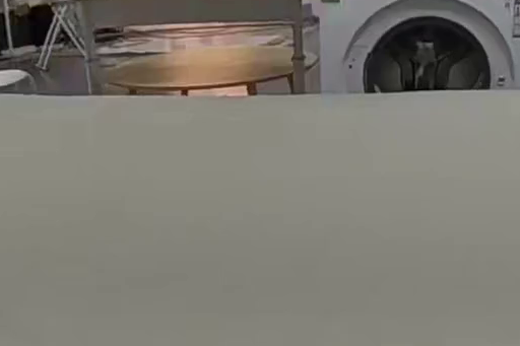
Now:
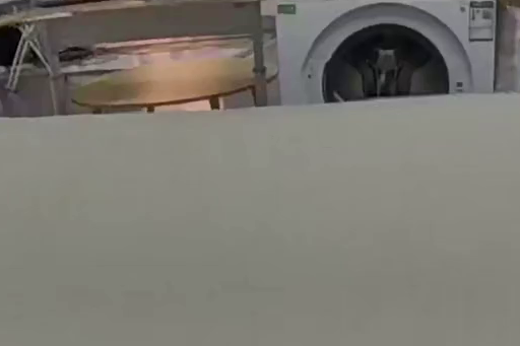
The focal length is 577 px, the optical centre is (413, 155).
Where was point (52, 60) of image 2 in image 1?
[85, 41]
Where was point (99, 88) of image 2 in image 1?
[132, 70]
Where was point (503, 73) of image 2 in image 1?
out of view
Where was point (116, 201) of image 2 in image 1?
[163, 183]
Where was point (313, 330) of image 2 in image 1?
[379, 322]
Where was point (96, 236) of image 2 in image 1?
[144, 219]
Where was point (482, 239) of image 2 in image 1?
out of view
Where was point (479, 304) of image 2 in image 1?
out of view
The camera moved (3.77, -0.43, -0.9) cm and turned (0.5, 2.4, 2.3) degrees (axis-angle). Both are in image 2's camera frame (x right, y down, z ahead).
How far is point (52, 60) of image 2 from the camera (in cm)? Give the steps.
Match in image 1: (85, 41)
Lens distortion: too large to triangulate
Depth ≈ 173.3 cm
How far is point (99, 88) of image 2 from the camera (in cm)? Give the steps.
Match in image 1: (132, 70)
Lens distortion: too large to triangulate
Depth ≈ 183.2 cm
